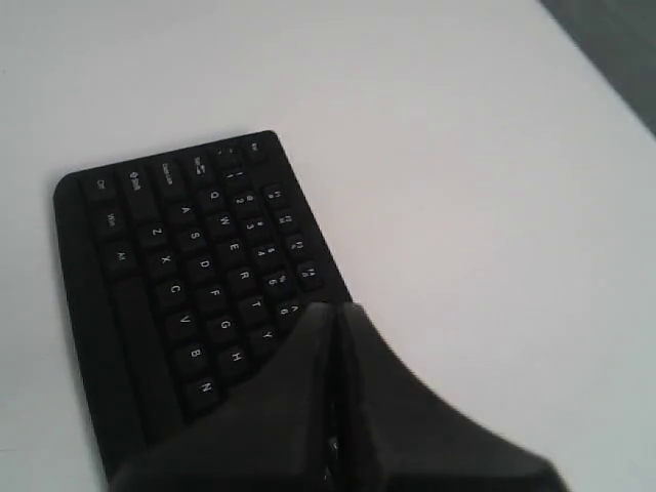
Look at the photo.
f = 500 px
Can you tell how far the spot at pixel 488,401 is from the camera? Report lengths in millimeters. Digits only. 312
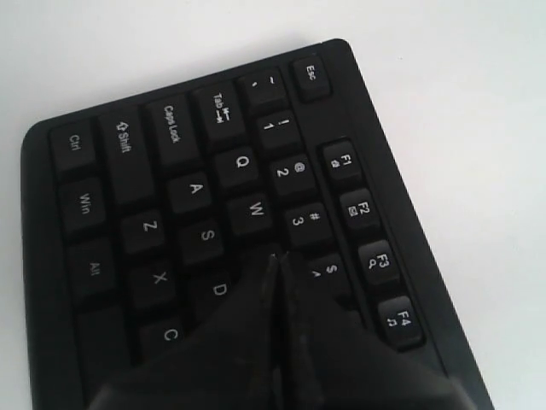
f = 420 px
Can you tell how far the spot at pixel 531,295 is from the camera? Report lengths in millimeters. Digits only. 163
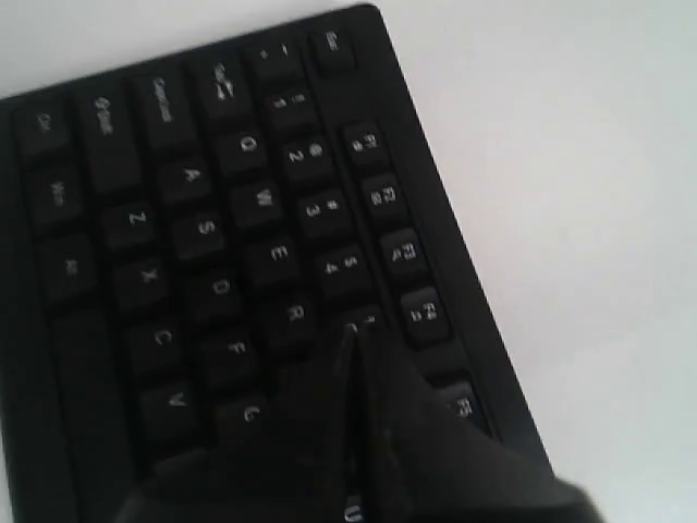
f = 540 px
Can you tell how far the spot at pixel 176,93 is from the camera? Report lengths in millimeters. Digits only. 175
